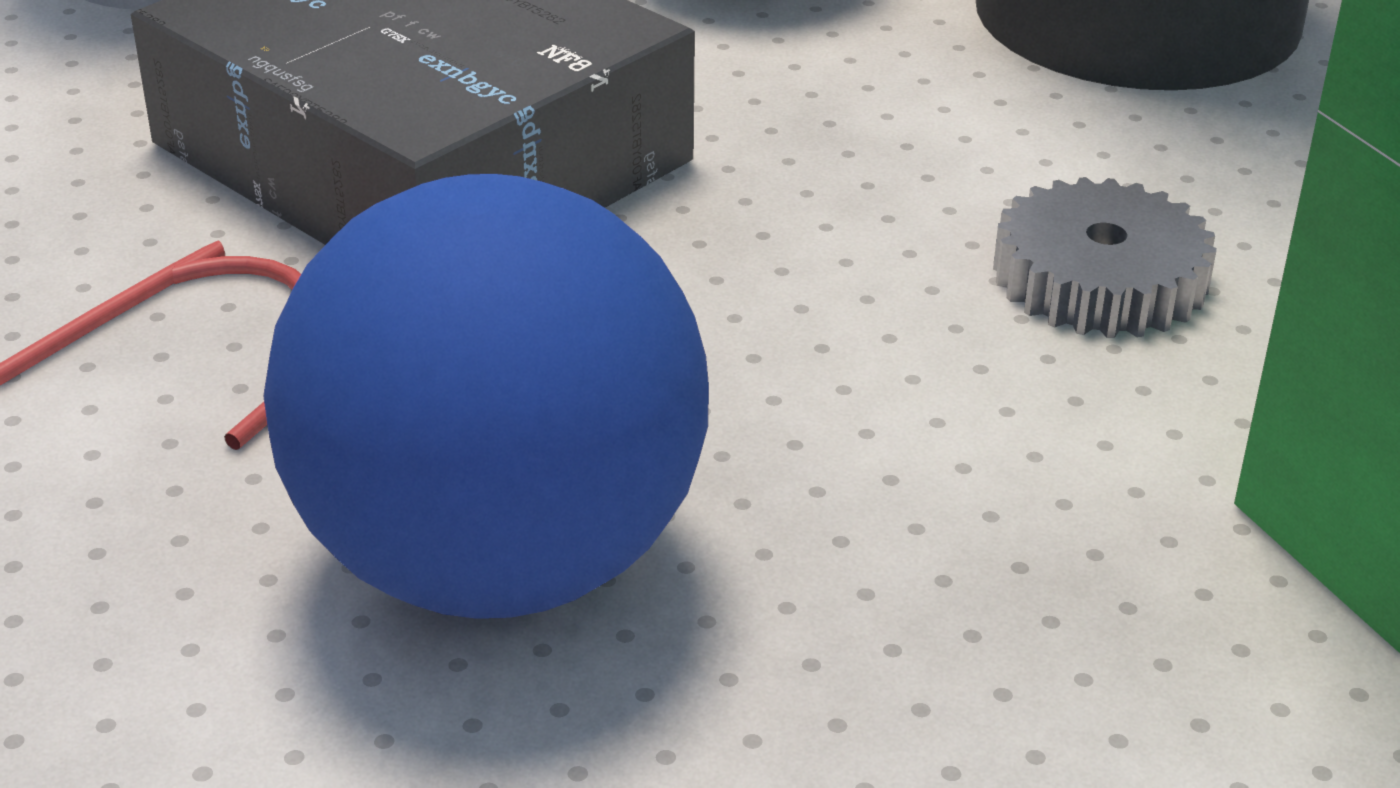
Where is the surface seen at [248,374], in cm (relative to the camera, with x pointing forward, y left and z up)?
(37.9, 8.1, 0.4)

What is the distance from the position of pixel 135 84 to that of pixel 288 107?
81 mm

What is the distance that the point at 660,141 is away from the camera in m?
0.428

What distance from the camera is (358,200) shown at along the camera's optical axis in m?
0.395

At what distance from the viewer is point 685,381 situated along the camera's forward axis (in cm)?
30.4

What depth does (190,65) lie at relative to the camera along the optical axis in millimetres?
416

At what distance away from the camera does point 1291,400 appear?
13.01 inches

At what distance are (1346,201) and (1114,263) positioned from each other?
3.47 inches

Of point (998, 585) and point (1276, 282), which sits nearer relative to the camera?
point (998, 585)

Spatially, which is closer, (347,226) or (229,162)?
(347,226)

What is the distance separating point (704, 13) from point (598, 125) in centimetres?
9.2

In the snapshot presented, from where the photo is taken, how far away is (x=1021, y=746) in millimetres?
308

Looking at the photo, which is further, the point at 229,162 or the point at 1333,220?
the point at 229,162

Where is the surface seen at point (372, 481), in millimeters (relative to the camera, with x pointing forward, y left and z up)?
(291, 45, -12)

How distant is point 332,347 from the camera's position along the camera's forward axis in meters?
0.293

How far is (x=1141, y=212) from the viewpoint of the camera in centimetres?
40.7

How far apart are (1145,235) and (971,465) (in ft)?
0.230
